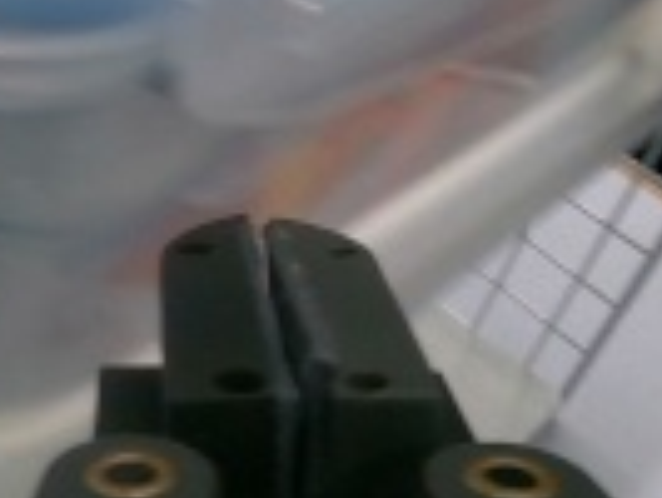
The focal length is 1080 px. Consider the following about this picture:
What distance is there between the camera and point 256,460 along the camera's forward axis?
0.084 metres

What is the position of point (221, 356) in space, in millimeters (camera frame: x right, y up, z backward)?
(-9, -9, -89)

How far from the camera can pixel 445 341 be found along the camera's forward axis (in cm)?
43.1

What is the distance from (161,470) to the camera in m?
0.076

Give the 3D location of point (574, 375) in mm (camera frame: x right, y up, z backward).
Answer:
(92, -50, -431)

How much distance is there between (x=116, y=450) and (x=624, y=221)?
0.497 metres

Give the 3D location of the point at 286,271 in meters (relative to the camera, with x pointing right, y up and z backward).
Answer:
(-0.005, -0.002, -0.105)

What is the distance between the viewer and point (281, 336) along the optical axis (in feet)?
0.311

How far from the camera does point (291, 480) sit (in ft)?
0.282

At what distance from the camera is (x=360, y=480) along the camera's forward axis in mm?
83

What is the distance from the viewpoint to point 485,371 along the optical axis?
425 mm

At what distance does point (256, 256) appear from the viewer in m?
0.110

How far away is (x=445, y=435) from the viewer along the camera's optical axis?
8.6 centimetres
